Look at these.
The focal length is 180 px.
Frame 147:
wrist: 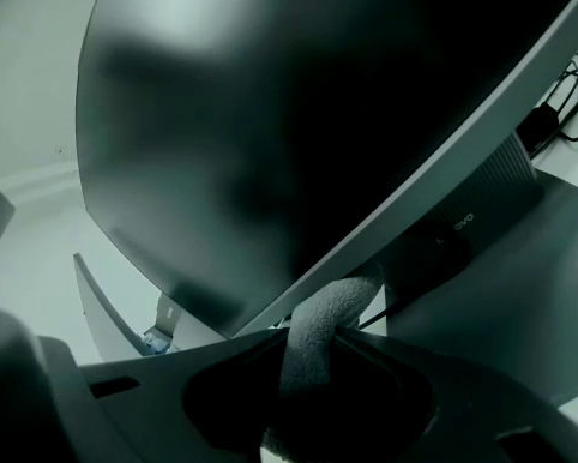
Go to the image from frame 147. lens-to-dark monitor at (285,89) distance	65 millimeters.
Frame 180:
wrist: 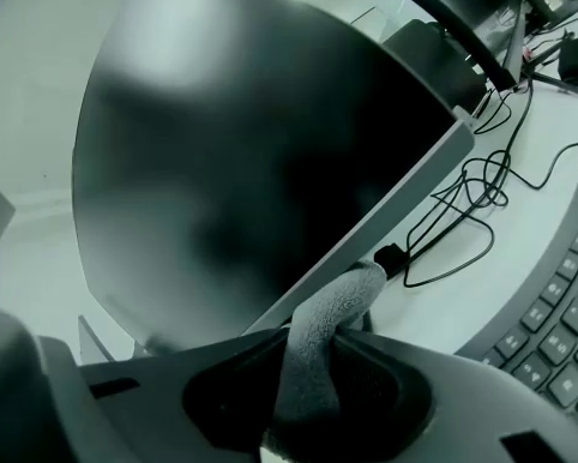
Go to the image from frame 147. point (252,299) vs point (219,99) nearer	Point (219,99).
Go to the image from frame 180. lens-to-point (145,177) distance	125 millimeters.
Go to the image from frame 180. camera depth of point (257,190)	115 millimeters.
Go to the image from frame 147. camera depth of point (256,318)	161 millimeters.
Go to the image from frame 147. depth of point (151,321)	1154 millimeters.
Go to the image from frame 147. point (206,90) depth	76 millimeters.
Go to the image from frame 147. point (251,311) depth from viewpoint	163 millimeters.
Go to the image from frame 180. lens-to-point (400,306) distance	178 millimeters.
